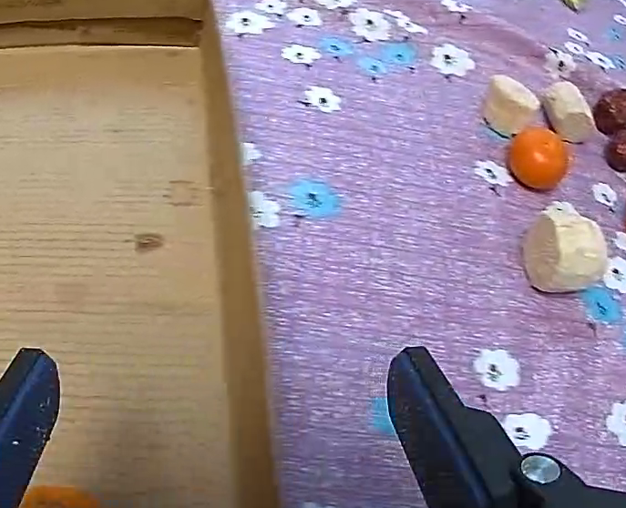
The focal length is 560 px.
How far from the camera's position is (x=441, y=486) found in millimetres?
90

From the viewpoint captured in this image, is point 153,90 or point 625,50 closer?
point 153,90

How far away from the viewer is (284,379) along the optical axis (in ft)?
0.64

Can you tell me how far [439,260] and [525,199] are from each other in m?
0.07

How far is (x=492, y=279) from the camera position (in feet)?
0.79

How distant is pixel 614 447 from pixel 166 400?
0.18 meters

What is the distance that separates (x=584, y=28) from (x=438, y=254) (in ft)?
1.06

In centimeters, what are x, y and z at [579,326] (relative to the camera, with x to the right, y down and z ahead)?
(12.1, 3.4, 23.4)

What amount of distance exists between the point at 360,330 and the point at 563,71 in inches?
10.14

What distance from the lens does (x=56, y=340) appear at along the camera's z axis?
0.17 meters

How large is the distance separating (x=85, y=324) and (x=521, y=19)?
395 millimetres

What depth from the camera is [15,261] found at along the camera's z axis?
0.19m

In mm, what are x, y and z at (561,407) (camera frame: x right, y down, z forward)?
(101, 62, 205)

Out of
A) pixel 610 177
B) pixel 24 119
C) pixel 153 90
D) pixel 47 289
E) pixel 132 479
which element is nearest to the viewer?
pixel 132 479

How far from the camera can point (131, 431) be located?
0.532 ft

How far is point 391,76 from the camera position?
1.048ft

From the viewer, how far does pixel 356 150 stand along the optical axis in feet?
0.90

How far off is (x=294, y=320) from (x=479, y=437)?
4.97 inches

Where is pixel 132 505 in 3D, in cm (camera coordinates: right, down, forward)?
(-5.0, 7.6, 14.9)

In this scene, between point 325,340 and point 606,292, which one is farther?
point 606,292

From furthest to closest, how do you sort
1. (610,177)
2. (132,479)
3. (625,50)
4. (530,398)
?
1. (625,50)
2. (610,177)
3. (530,398)
4. (132,479)

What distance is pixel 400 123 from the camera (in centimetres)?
29.4
